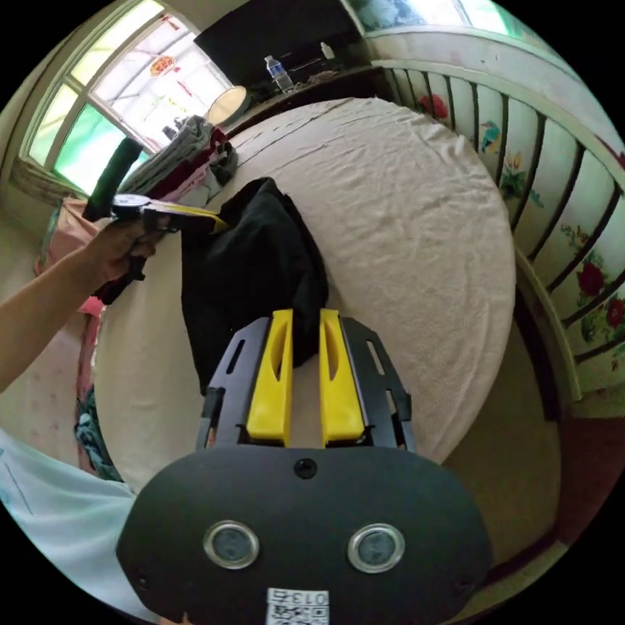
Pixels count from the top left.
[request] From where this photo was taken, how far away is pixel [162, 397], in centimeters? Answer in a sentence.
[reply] From the viewpoint of this photo, pixel [162, 397] is 33.3 centimeters away.
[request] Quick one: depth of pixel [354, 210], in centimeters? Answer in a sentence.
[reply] The range from the camera to pixel [354, 210] is 30.1 centimeters.
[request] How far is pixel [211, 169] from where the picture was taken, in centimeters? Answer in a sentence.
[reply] The estimated depth of pixel [211, 169] from the camera is 51.7 centimeters.
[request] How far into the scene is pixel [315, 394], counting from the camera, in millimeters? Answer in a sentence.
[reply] The range from the camera to pixel [315, 394] is 226 millimeters.
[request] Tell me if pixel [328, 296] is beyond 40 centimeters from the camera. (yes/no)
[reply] No.
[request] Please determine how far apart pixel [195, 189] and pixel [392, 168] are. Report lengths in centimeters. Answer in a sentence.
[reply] The estimated distance from pixel [392, 168] to pixel [195, 189] is 59.5 centimeters.
